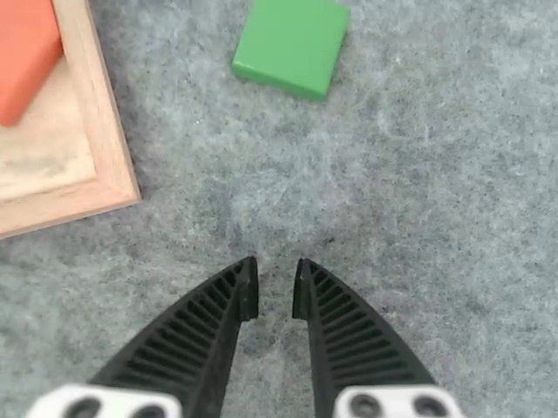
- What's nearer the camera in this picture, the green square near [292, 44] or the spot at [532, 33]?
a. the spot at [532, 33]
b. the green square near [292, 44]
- b
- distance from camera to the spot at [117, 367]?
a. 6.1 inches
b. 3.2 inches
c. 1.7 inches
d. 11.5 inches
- b
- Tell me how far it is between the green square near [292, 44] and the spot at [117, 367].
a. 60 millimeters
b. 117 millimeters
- b
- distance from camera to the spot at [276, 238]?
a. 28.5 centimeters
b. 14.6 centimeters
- b
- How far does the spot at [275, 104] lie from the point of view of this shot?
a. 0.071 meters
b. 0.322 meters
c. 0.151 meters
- c
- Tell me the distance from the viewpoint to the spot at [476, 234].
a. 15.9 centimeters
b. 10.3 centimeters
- a
